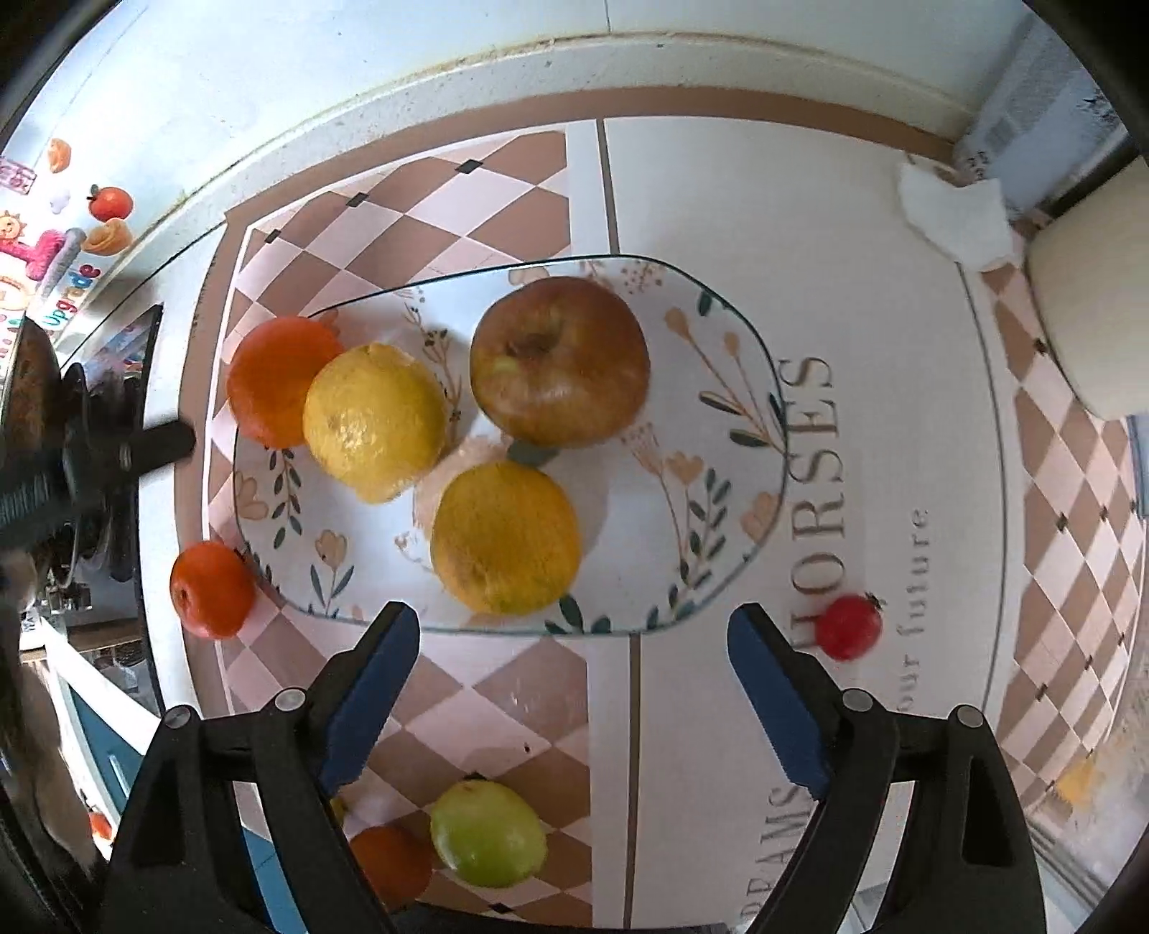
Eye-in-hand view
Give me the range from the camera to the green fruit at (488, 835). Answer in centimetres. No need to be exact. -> I'd say 15 cm.
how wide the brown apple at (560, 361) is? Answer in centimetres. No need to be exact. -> Around 6 cm, I'd say.
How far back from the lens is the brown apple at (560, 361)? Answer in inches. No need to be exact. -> 5 in, roughly.
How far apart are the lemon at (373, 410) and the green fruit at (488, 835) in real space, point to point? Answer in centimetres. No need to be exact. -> My estimate is 19 cm.
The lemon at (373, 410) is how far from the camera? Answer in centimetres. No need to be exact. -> 15 cm from the camera.
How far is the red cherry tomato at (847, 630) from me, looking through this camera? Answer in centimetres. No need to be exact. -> About 16 cm from the camera.
